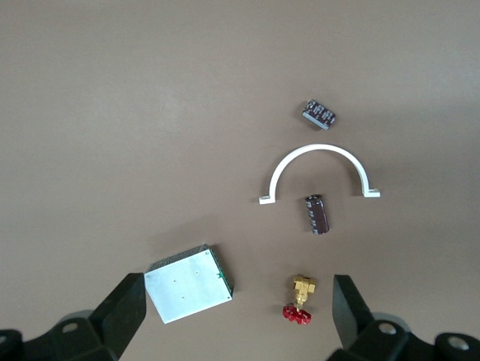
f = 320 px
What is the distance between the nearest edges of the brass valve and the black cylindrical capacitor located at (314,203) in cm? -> 9 cm.
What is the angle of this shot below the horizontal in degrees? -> 78°.
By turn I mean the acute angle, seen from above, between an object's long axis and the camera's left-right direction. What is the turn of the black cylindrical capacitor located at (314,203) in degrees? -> 75°.
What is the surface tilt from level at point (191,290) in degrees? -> 0°.
